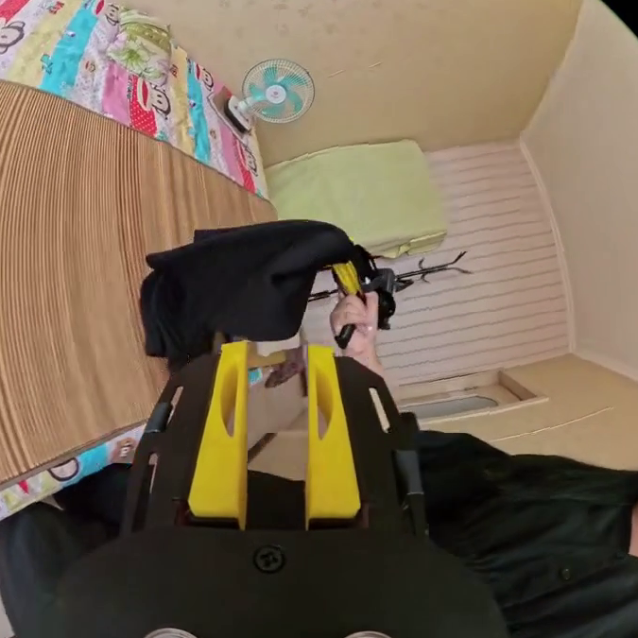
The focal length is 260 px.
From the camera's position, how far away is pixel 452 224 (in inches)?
94.48

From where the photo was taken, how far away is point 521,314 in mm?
2344

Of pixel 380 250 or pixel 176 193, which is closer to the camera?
pixel 176 193

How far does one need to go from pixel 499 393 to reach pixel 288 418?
2.11m

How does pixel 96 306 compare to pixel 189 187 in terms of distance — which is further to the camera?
pixel 189 187

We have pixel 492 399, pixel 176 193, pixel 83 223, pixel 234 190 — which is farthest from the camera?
pixel 492 399

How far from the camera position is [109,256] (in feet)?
1.48

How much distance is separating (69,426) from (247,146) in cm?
149.5

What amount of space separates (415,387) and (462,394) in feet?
1.66

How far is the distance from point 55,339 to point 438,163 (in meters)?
3.10

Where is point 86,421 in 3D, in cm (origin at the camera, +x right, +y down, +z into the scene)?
(-40.4, 16.9, 32.3)

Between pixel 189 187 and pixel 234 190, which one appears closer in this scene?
pixel 189 187

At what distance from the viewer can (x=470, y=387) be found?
2.54m

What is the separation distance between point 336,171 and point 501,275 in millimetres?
1859

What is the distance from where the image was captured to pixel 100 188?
1.437 ft

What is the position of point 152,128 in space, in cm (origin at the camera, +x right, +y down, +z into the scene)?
(-49.9, -63.7, 62.5)

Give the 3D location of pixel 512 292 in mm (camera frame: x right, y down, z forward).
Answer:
(1983, -320, 2347)

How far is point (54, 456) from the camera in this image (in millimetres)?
244

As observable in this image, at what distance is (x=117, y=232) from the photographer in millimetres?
479

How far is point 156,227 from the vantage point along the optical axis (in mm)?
600

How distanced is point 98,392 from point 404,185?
252.4 centimetres

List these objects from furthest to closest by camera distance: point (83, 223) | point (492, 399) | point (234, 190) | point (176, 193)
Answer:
point (492, 399) > point (234, 190) > point (176, 193) > point (83, 223)

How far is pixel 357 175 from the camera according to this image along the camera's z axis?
216.6 cm
